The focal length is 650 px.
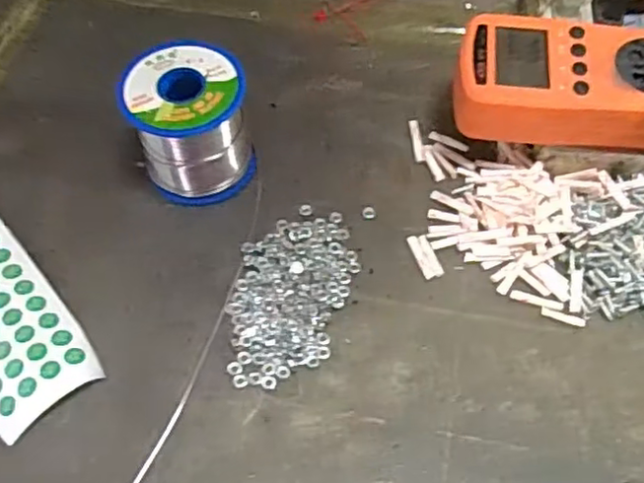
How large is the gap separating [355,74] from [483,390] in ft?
0.750

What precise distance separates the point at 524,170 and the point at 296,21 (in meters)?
0.201

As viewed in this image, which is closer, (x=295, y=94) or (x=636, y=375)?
(x=636, y=375)

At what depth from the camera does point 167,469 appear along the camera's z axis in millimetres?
302

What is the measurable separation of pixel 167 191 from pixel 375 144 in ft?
0.428

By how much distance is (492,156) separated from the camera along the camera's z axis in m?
0.393

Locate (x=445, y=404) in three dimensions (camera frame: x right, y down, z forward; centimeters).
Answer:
(6.2, 8.2, 31.6)

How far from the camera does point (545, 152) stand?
1.220ft

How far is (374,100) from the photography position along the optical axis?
426mm

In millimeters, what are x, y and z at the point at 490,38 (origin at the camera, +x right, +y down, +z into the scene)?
(92, -109, 358)

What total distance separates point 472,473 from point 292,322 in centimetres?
11.6

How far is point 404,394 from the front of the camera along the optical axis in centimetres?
31.9

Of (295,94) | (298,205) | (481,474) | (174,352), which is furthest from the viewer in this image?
(295,94)

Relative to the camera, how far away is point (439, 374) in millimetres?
324

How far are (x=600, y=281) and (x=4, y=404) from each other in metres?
0.311

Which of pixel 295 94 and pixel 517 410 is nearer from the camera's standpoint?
pixel 517 410

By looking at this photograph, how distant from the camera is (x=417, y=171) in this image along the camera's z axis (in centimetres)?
39.2

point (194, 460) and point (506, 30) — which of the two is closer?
point (194, 460)

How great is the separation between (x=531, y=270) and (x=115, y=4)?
339 mm

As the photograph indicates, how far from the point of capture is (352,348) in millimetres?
333

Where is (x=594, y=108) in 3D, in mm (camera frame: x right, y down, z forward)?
(140, -68, 335)

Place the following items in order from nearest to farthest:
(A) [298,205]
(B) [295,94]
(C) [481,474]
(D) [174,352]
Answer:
(C) [481,474]
(D) [174,352]
(A) [298,205]
(B) [295,94]

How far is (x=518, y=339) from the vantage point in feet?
1.099
